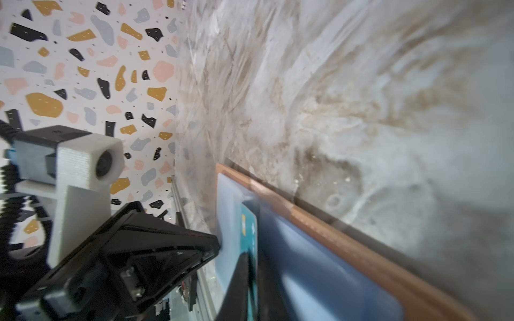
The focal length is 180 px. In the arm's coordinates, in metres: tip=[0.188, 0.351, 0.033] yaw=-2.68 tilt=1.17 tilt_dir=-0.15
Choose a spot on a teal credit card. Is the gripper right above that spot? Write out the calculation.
Teal credit card: at (249, 218)
Spot straight below the gripper: (277, 255)
Error right in the picture: about -0.005 m
Error up in the picture: about 0.019 m
Picture right, in the arm's axes = (cos(yaw), sin(yaw)) = (cos(-2.68), sin(-2.68)) = (-0.895, -0.445)
Picture up, in the arm's axes = (-sin(yaw), cos(yaw)) = (0.445, -0.895)
Move = error right * picture right + error up * picture up = -0.005 * (-0.895, -0.445) + 0.019 * (0.445, -0.895) = (0.013, -0.015) m
Target = tip + move = (0.188, 0.351) + (0.013, -0.015) = (0.201, 0.336) m
Distance to move = sqrt(0.013^2 + (-0.015)^2) = 0.01985 m
Lined up (within 0.02 m)? 0.01985 < 0.02, so yes
